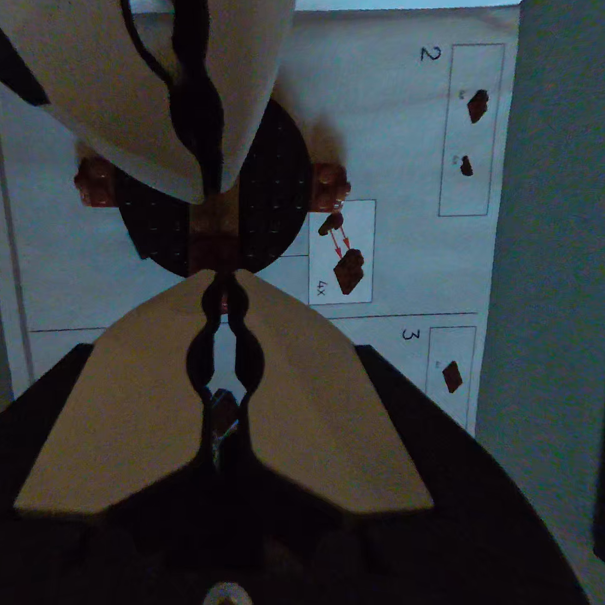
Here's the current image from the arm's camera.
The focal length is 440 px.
| 3D dist the surface at (109, 492) to the surface at (123, 457) | 0.6 cm |
| the surface at (33, 556) z distance from camera | 5.2 cm |
| camera range to the surface at (528, 479) | 19.8 cm |
| distance camera to the surface at (123, 457) | 6.6 cm |
| distance camera to the surface at (49, 360) | 14.7 cm |
| depth at the surface at (154, 475) | 6.4 cm |
| depth at the surface at (400, 424) | 8.1 cm |
